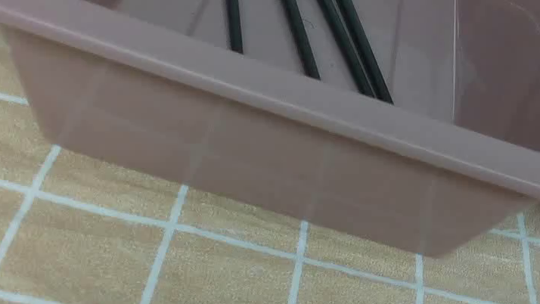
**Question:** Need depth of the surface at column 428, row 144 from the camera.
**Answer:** 18.5 cm.

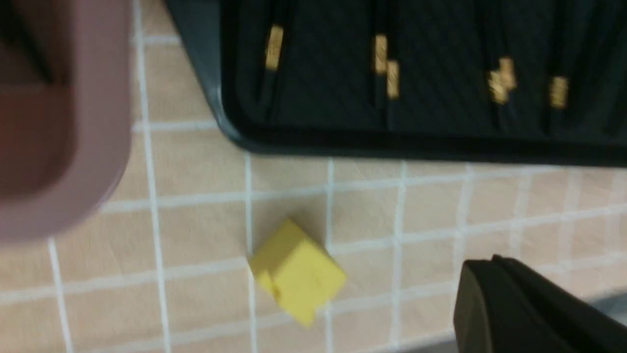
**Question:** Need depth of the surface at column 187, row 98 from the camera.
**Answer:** 22.3 cm.

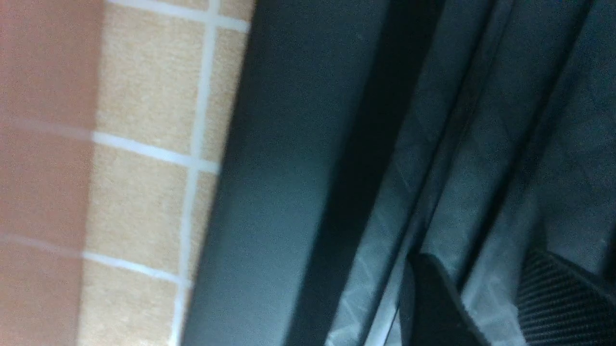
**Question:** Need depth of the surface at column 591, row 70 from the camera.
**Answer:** 10.5 cm.

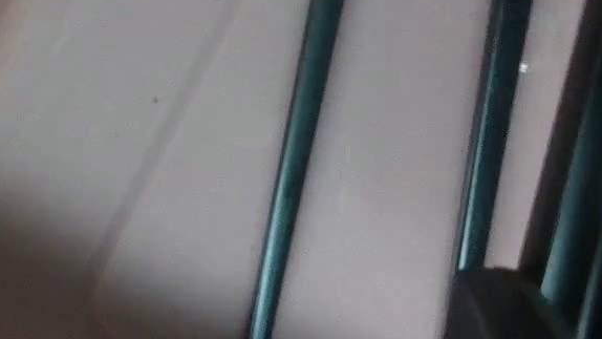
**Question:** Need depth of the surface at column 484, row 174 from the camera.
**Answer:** 18.4 cm.

